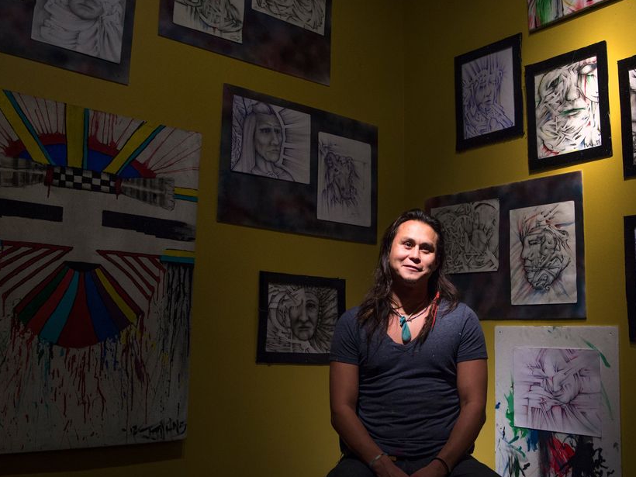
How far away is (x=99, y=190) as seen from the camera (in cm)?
265

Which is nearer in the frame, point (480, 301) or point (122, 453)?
point (122, 453)

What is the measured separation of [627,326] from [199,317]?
1703 mm

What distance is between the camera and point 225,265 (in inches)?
117

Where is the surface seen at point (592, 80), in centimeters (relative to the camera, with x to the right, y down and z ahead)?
(116, -67, 285)

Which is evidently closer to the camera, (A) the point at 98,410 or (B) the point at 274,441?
(A) the point at 98,410

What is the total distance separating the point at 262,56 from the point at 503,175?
4.11 ft

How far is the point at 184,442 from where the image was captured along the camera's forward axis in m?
2.78

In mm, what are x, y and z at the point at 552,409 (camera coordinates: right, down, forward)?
(971, 707, 2805)

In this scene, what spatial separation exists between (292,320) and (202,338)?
45 centimetres

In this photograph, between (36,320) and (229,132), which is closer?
(36,320)

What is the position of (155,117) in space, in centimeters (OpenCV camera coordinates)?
(-66, -49, 287)

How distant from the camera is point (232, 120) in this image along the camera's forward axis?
3.08m

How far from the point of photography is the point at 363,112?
11.8 feet

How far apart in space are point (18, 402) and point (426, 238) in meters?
1.54

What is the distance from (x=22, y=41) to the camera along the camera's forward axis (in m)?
2.58

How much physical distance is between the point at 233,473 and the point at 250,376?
40 centimetres

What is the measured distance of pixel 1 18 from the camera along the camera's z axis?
8.34 ft

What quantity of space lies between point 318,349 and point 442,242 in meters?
0.87

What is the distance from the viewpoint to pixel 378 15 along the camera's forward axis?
149 inches

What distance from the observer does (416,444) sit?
7.87ft
